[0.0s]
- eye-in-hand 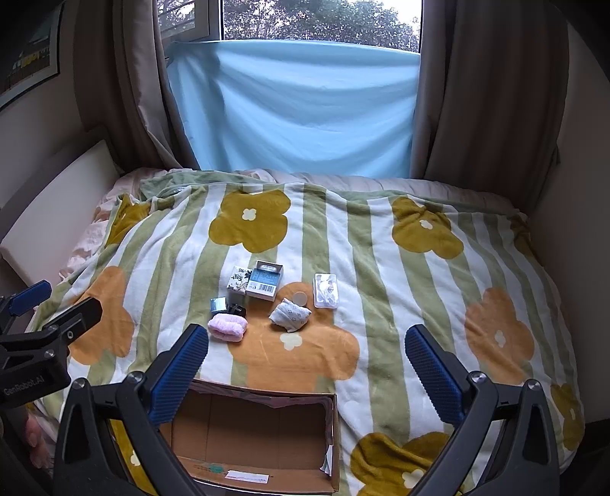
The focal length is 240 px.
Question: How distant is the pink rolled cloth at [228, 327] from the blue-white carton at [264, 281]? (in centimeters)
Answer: 13.5 cm

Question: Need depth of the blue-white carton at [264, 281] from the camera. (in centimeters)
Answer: 52.4 cm

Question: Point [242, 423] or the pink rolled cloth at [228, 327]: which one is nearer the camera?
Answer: point [242, 423]

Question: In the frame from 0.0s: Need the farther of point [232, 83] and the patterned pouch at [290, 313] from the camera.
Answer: point [232, 83]

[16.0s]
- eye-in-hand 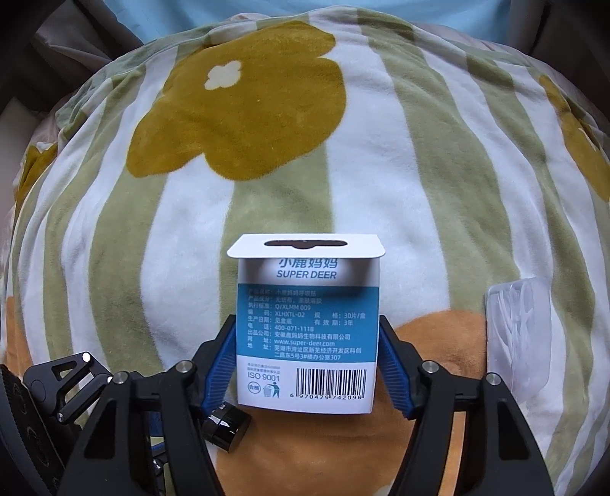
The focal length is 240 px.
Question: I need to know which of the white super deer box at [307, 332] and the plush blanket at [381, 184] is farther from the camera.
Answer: the plush blanket

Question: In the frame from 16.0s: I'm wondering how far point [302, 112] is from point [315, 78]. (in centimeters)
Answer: 4.6 cm

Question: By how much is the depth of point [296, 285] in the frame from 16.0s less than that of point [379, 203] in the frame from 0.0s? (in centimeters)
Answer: 62.6 cm

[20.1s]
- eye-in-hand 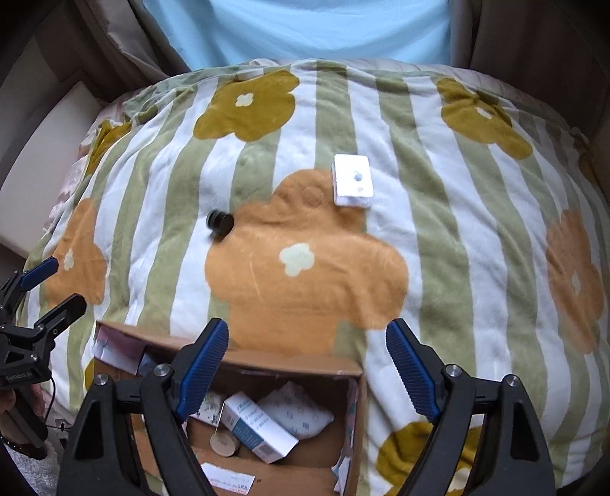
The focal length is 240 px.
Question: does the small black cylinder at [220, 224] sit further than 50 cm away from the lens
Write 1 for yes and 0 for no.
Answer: 0

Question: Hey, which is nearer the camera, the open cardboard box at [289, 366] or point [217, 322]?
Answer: point [217, 322]

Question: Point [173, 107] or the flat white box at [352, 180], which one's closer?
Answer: the flat white box at [352, 180]

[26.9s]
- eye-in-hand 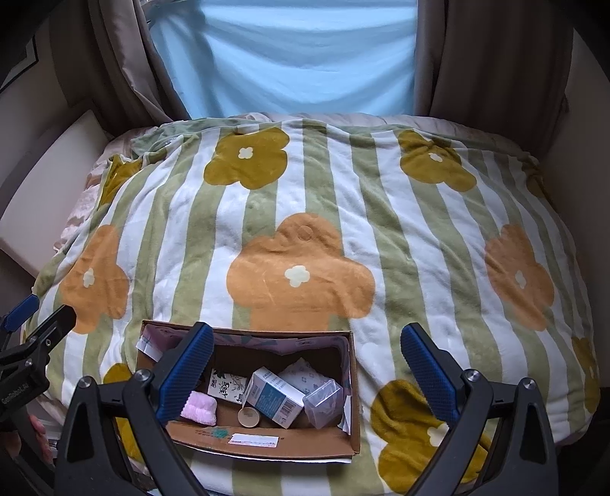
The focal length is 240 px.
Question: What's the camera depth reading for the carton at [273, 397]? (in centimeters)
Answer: 28.8 cm

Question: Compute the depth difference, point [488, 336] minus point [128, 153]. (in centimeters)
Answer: -32.1 cm

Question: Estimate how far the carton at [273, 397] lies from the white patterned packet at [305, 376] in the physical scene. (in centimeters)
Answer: 5.7 cm

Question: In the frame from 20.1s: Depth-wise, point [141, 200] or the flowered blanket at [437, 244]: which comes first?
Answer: the flowered blanket at [437, 244]

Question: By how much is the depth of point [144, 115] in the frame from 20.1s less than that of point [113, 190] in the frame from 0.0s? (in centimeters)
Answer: 22.8 cm

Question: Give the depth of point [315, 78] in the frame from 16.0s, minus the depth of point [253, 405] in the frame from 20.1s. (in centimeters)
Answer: -4.6 cm

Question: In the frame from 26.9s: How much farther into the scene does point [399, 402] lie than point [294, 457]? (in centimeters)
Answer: 9.1 cm

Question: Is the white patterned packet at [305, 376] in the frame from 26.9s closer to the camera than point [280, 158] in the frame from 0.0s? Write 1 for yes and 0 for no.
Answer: 1

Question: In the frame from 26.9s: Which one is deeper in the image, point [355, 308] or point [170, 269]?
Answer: point [170, 269]

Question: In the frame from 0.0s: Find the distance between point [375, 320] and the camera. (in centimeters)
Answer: 48.2 cm

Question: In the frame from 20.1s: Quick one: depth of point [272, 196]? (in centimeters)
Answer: 34.3 cm

